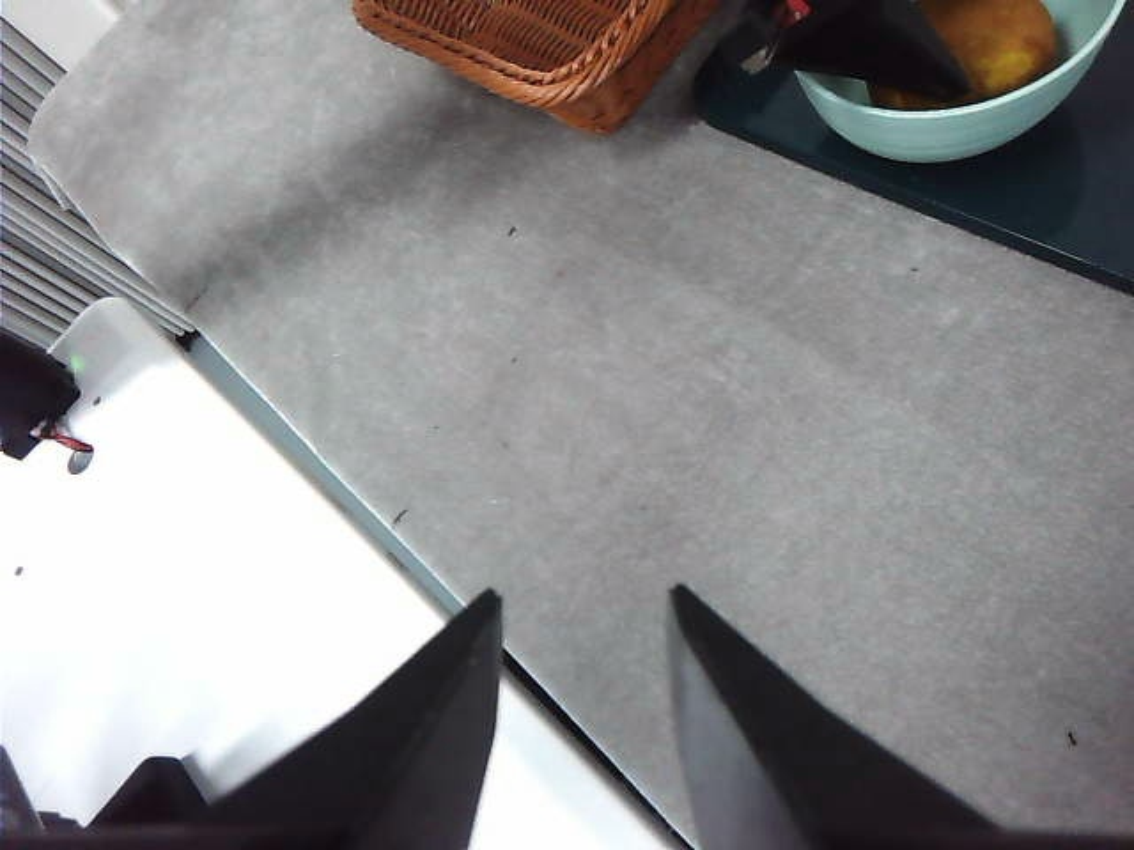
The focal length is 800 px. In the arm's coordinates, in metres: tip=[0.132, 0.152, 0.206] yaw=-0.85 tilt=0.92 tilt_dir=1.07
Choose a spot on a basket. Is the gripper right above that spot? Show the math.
Basket: pixel (532, 45)
Spot straight below the gripper: (795, 739)
Error right in the picture ≈ -0.101 m
Error up in the picture ≈ 0.364 m
Picture right, in the arm's axes = (cos(yaw), sin(yaw)) = (cos(-0.85), sin(-0.85)) = (0.660, -0.751)
Picture up, in the arm's axes = (-sin(yaw), cos(yaw)) = (0.751, 0.660)
Move = error right × picture right + error up × picture up = -0.101 × (0.660, -0.751) + 0.364 × (0.751, 0.660) = (0.207, 0.316) m
Goal = tip + move = (0.132, 0.152) + (0.207, 0.316) = (0.339, 0.468) m
Length of the move = √(0.207² + 0.316²) = 0.378 m
Lined up (within 0.02 m)? 0.378 ≥ 0.02, so no
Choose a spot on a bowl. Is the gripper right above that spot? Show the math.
Bowl: pixel (959, 126)
Spot straight below the gripper: (795, 739)
Error right in the picture ≈ 0.089 m
Error up in the picture ≈ 0.198 m
Picture right, in the arm's axes = (cos(yaw), sin(yaw)) = (cos(-0.85), sin(-0.85)) = (0.660, -0.751)
Picture up, in the arm's axes = (-sin(yaw), cos(yaw)) = (0.751, 0.660)
Move = error right × picture right + error up × picture up = 0.089 × (0.660, -0.751) + 0.198 × (0.751, 0.660) = (0.207, 0.064) m
Goal = tip + move = (0.132, 0.152) + (0.207, 0.064) = (0.339, 0.216) m
Length of the move = √(0.207² + 0.064²) = 0.217 m
Lined up (within 0.02 m)? 0.217 ≥ 0.02, so no
